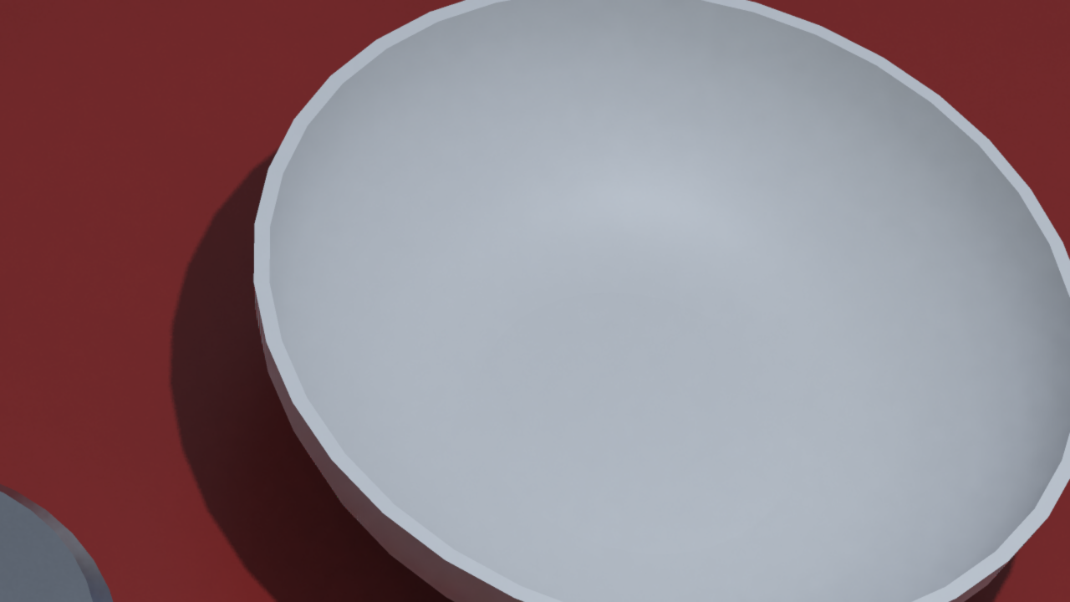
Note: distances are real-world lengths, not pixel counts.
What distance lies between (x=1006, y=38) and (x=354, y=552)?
21.9cm

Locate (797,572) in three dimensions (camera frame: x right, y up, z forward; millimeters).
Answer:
(52, -53, 721)

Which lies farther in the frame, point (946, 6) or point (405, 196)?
point (946, 6)

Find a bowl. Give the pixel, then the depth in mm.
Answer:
(664, 310), 759 mm

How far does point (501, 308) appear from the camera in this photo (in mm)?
751

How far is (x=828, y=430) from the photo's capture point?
0.746 meters

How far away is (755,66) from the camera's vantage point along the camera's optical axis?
2.518 feet

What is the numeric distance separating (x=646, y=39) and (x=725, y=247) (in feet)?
0.153

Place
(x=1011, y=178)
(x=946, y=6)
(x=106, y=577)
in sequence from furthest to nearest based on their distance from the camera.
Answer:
1. (x=946, y=6)
2. (x=1011, y=178)
3. (x=106, y=577)

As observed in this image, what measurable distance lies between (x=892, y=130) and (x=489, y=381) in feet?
0.332

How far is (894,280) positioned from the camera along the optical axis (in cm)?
76.0

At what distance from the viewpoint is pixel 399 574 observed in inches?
27.93

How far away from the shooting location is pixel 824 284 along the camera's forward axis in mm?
765

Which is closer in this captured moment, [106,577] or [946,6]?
[106,577]

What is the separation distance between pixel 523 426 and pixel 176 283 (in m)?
0.077

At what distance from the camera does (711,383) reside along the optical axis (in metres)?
0.749

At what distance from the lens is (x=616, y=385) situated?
744 mm

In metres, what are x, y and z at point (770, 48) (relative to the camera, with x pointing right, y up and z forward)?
(0.049, 0.053, 0.765)
